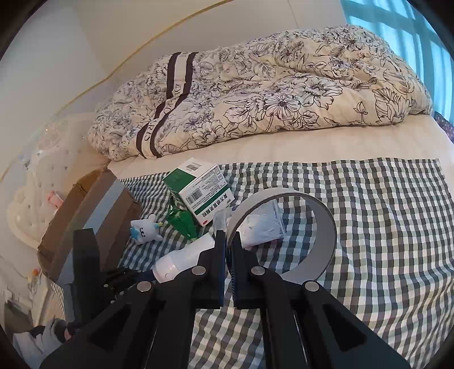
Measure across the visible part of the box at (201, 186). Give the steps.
True size ≈ 7.5 cm
Opposite edges: (183, 203), (220, 170)
Apparent size = sqrt((220 - 183)^2 + (203 - 170)^2) = 50 px
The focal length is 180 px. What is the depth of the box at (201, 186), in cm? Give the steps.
Distance = focal length * true size / apparent size = 180 * 7.5 / 50 = 27.0 cm
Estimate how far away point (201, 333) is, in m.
0.173
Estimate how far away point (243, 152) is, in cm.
41.1
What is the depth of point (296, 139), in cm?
37.0
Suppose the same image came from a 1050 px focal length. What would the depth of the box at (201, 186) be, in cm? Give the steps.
Distance = focal length * true size / apparent size = 1050 * 7.5 / 50 = 157.5 cm
